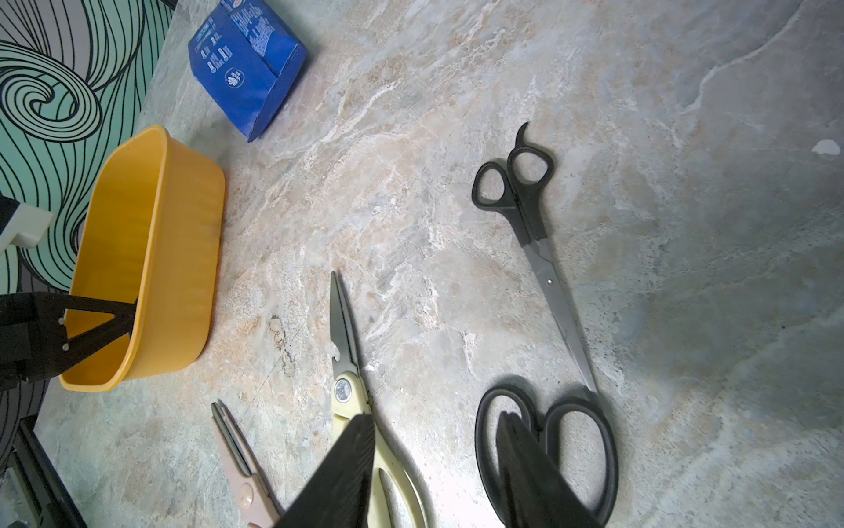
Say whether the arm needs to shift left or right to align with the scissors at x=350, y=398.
Left.
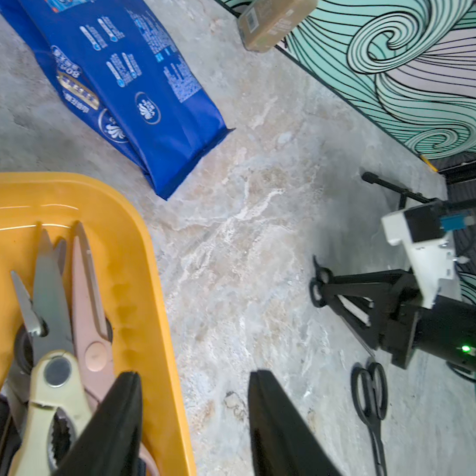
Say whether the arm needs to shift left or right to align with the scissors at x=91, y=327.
Left.
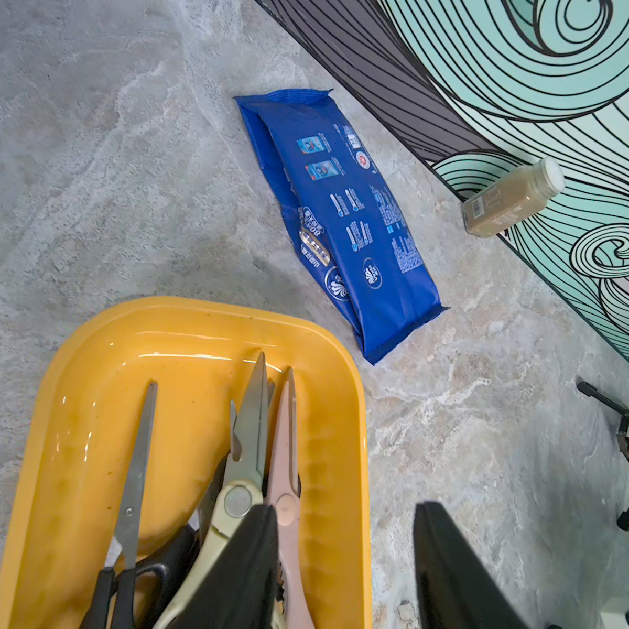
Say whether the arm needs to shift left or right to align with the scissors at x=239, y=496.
Left.
